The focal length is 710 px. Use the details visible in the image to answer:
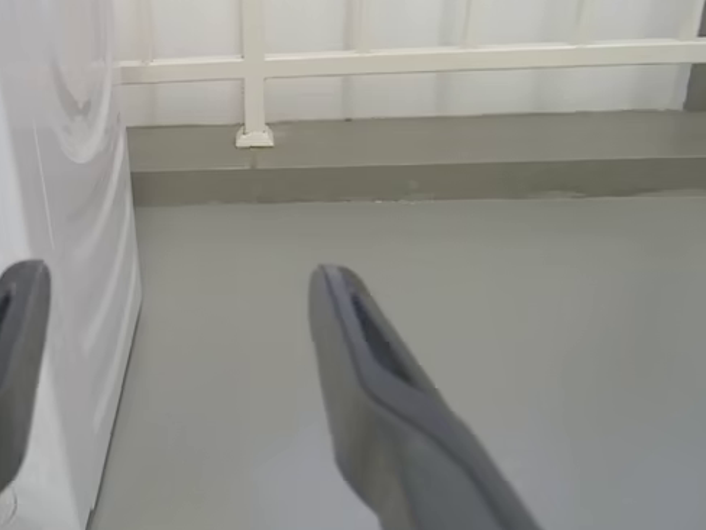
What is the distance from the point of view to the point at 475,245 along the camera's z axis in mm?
1178

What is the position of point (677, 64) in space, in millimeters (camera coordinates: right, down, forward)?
(609, -389, 1513)

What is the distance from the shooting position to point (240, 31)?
3.970 feet

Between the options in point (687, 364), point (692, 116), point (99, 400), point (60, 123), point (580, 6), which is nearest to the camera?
point (60, 123)

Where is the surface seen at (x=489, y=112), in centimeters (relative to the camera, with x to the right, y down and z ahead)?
(26.1, -30.1, 148.0)

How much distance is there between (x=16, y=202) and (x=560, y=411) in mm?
632

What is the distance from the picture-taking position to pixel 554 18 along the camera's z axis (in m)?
1.336

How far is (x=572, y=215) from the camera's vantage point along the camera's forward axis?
4.192 feet

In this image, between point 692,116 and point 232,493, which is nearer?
point 232,493

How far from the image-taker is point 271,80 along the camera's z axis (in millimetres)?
1233

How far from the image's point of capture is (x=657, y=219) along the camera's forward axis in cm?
126.4

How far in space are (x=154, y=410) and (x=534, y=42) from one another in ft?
3.105

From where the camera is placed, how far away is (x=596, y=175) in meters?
1.344

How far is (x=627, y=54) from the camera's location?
4.412ft

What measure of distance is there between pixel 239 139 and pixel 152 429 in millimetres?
625

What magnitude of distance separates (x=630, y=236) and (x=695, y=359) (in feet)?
0.984

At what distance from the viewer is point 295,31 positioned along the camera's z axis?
1258 millimetres

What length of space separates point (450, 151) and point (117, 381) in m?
0.763

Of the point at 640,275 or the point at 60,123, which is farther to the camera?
the point at 640,275

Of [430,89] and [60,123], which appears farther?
[430,89]

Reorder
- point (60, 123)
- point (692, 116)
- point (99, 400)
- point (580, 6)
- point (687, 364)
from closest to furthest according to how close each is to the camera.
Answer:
point (60, 123) → point (99, 400) → point (687, 364) → point (580, 6) → point (692, 116)

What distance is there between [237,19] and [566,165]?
608 mm

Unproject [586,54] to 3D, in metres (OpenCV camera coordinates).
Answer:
(0.397, -0.368, 1.334)
